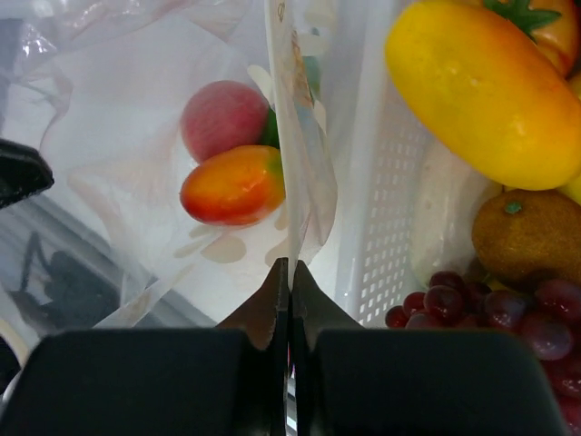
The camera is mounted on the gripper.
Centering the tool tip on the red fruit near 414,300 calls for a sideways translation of 0.080m right.
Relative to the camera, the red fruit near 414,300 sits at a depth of 0.230m.
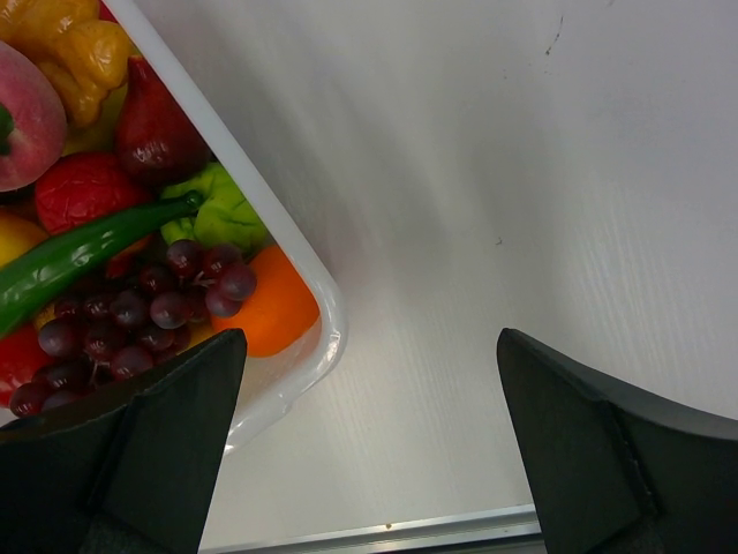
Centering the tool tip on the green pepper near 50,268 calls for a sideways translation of 0.171m left.
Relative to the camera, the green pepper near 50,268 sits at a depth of 0.238m.
